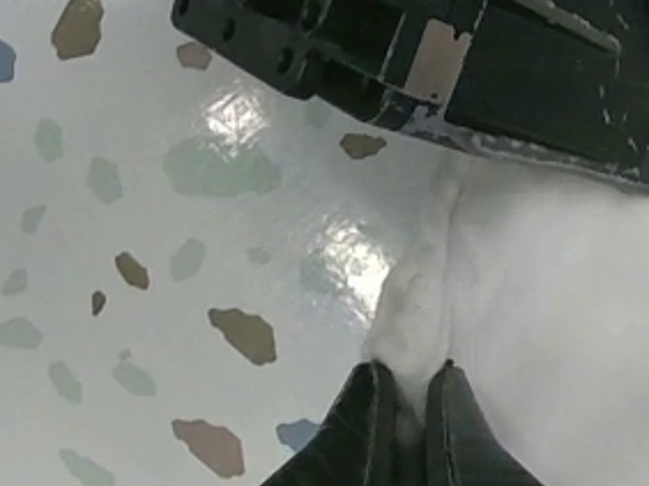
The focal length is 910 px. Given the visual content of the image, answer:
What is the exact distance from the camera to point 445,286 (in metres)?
0.20

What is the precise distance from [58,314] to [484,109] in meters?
0.14

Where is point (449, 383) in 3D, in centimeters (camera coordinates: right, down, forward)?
(1.9, 2.1, 13.3)

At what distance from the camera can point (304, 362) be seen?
0.22 meters

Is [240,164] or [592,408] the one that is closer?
[592,408]

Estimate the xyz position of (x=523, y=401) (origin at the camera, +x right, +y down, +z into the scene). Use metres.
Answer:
(0.044, 0.035, 0.194)

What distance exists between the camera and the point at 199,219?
8.66 inches

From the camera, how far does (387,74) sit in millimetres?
107

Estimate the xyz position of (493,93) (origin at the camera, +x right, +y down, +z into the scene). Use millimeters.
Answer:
(25, -22, 134)

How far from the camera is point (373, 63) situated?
0.354 ft

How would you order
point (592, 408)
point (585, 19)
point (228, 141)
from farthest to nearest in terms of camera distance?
point (228, 141) → point (592, 408) → point (585, 19)

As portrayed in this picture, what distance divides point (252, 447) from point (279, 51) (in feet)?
0.42

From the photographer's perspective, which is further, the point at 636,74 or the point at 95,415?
the point at 95,415

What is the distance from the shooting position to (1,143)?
228 mm

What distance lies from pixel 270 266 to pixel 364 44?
0.11m

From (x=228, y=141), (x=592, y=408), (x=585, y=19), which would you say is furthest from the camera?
(x=228, y=141)

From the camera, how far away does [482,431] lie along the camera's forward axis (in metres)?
0.11

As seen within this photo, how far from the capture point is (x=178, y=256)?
223 millimetres

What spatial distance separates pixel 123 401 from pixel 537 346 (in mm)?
105

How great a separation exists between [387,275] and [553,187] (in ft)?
0.14

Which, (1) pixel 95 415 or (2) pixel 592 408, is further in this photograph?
(1) pixel 95 415

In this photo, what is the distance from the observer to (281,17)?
125 millimetres

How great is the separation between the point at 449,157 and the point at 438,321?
0.125 feet
